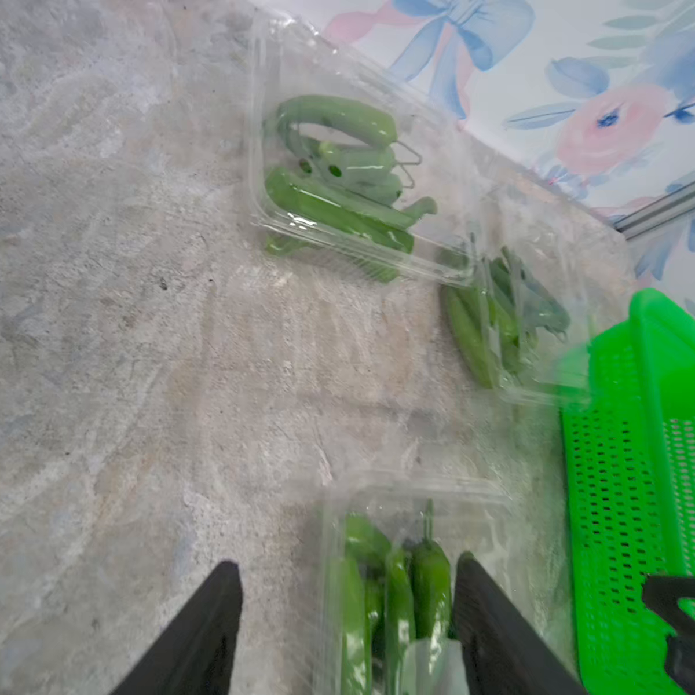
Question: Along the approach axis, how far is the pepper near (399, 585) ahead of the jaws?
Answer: 7.1 cm

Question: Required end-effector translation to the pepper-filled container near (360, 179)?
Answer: Right: 0.7 cm, up: 6.7 cm, forward: 22.5 cm

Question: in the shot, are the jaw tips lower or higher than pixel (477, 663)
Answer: Higher

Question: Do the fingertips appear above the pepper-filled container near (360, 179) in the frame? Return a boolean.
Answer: False

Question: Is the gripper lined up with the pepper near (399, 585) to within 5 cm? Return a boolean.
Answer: False

